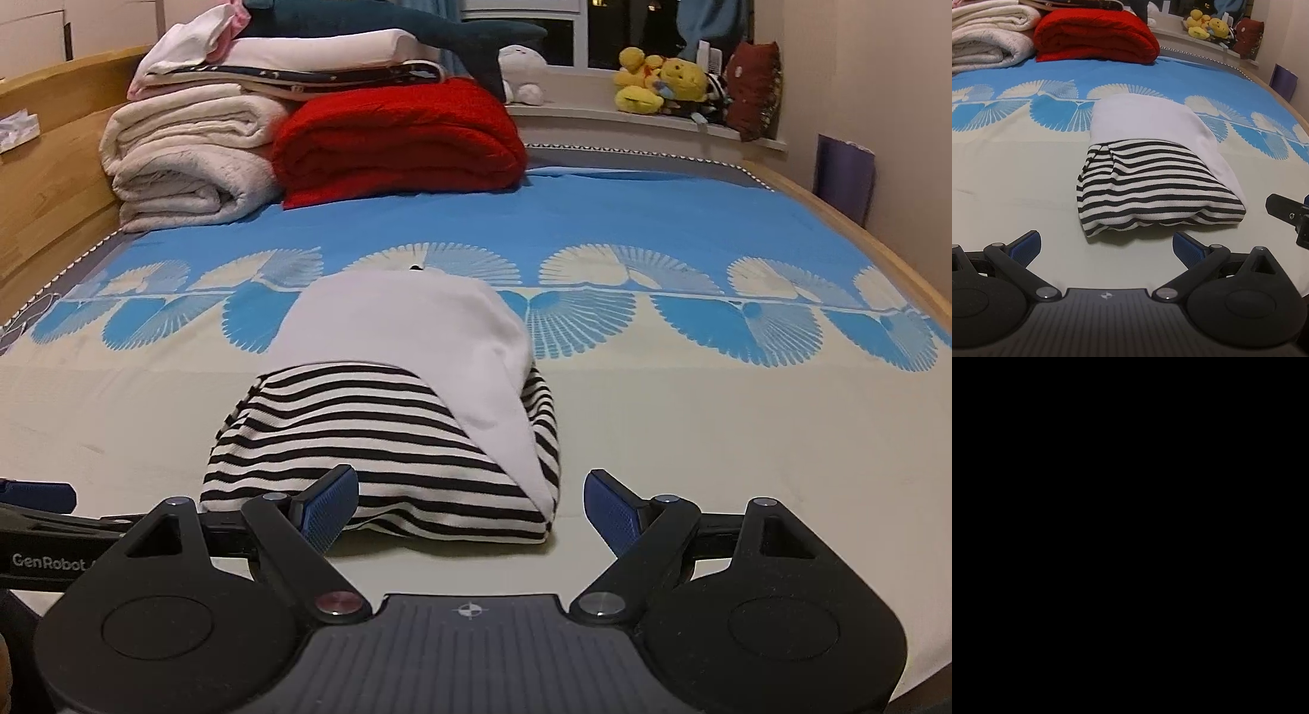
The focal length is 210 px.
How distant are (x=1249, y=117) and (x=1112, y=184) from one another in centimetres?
68.5

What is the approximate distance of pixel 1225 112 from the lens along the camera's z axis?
651 mm

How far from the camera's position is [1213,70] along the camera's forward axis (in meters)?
1.042

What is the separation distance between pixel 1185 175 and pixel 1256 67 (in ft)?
5.398

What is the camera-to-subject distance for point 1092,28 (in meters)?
0.684

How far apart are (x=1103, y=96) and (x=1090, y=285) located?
512 millimetres

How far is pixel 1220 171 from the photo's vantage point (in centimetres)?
32.8

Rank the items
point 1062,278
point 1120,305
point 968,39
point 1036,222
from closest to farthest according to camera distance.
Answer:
point 1120,305 < point 1062,278 < point 1036,222 < point 968,39

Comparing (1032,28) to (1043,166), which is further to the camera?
(1032,28)

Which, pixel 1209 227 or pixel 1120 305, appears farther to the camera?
pixel 1209 227

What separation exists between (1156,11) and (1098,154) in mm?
1418

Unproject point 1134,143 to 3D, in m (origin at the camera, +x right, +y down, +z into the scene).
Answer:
(0.007, -0.054, 0.314)

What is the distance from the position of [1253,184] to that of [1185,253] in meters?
0.387

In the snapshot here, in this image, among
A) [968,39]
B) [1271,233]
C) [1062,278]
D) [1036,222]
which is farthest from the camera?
[968,39]

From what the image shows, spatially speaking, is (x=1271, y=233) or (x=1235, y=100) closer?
(x=1271, y=233)

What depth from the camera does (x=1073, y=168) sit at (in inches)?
13.83

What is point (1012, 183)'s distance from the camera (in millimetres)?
310

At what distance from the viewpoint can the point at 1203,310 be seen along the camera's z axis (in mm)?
50

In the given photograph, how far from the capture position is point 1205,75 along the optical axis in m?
0.916

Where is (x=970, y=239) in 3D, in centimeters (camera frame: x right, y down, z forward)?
(-24.0, 9.2, 22.8)

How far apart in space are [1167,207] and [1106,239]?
0.094 metres

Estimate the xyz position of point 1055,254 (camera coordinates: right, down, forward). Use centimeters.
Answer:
(-9.9, 10.1, 24.5)

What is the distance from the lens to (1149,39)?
772 mm
